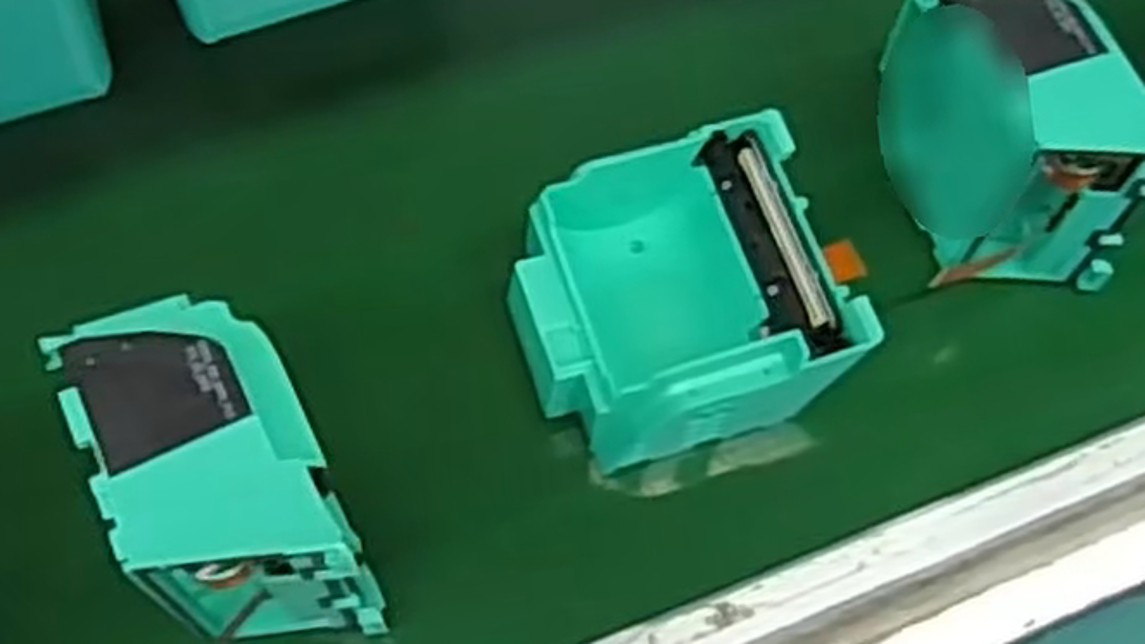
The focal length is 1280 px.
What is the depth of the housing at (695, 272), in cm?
34.0
